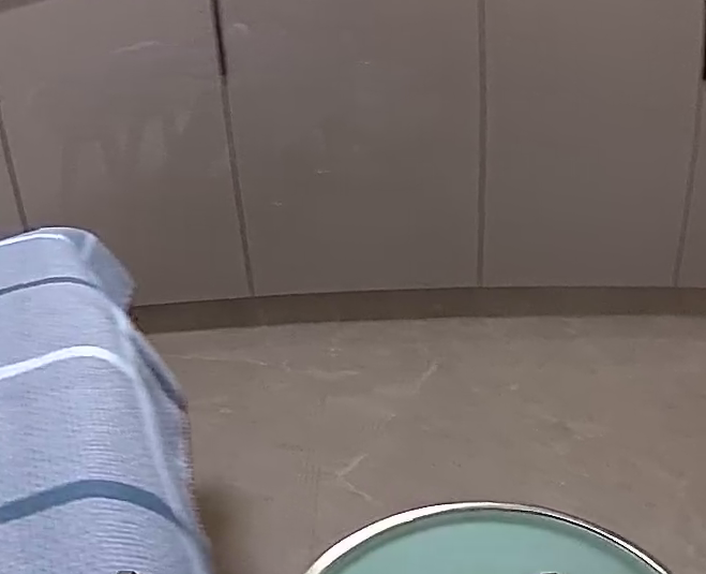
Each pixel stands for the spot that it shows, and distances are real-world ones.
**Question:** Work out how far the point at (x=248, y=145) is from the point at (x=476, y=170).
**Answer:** About 38.8 centimetres

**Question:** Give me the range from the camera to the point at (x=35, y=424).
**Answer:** About 24.7 centimetres

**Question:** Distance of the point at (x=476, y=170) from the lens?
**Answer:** About 112.5 centimetres

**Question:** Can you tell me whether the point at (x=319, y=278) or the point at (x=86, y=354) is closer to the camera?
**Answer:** The point at (x=86, y=354)

